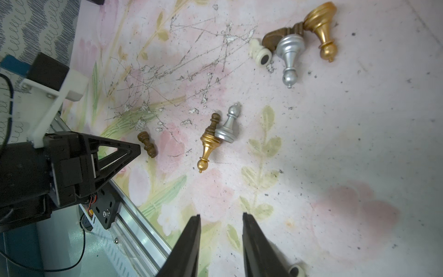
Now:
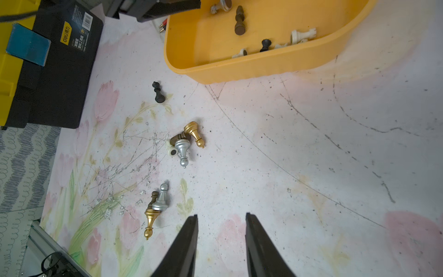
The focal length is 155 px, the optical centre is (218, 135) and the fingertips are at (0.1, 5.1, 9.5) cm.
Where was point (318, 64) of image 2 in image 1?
out of view
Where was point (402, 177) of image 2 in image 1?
out of view
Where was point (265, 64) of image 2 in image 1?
out of view
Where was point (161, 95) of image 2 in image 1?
out of view
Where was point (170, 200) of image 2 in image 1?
[239, 132]
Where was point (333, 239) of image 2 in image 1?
out of view
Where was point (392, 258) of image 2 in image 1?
out of view
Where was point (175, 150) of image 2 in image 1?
[267, 57]
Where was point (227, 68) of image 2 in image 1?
out of view
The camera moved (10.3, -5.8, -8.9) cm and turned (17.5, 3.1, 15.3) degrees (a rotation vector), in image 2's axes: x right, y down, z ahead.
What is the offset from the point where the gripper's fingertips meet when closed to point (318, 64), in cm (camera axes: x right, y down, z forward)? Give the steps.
Same point in image 1: out of view, so can't triangulate
Depth: about 18.2 cm
Right of the camera: about 11.8 cm
Down from the camera: about -7.8 cm
From the fingertips = (right, down, depth) - fingertips = (11.8, -7.8, 18.2) - (0.1, 5.1, 9.5) = (11.7, -12.9, 8.7) cm
Between the fingers? no
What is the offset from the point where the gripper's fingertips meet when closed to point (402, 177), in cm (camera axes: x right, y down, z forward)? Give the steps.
Same point in image 1: out of view, so can't triangulate
Depth: about 14.6 cm
Right of the camera: about 17.3 cm
Down from the camera: about 3.7 cm
From the fingertips = (right, down, depth) - fingertips = (17.3, 3.7, 14.6) - (0.1, 5.1, 9.5) = (17.2, -1.4, 5.1) cm
Between the fingers? no
